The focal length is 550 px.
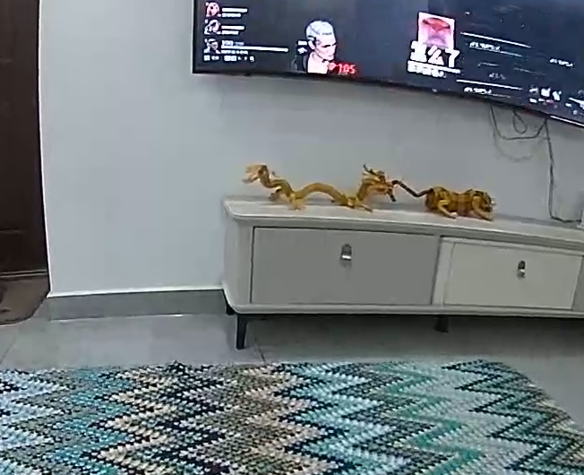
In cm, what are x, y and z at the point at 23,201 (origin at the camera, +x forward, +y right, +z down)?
(221.4, -114.8, -21.3)

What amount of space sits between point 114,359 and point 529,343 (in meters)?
1.44

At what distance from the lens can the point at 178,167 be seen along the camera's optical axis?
1761 mm

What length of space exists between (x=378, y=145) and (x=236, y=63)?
0.55 m

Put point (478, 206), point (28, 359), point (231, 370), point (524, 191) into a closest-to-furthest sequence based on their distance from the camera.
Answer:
1. point (231, 370)
2. point (28, 359)
3. point (478, 206)
4. point (524, 191)

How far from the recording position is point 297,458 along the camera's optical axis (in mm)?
354

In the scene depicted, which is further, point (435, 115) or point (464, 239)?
point (435, 115)

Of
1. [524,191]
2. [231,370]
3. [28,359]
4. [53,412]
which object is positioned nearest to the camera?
[53,412]

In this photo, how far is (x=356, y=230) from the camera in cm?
161.4

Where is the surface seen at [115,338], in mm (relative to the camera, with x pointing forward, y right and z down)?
(1648, -552, 303)

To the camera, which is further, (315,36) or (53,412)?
(315,36)

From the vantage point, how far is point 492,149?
197.4 cm

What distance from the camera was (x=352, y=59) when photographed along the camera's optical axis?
172.4 centimetres

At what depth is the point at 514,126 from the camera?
197.3 centimetres

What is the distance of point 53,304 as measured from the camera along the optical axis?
1787mm

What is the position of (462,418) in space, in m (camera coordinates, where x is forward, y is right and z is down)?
(0.420, 0.143, 0.141)

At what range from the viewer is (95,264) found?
5.870 feet

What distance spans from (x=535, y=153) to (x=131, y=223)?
4.989 ft

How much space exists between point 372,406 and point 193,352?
122.2 centimetres

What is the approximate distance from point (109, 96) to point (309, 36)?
646 millimetres

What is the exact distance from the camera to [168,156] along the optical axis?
174.6 cm

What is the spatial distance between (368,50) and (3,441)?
164.8 centimetres
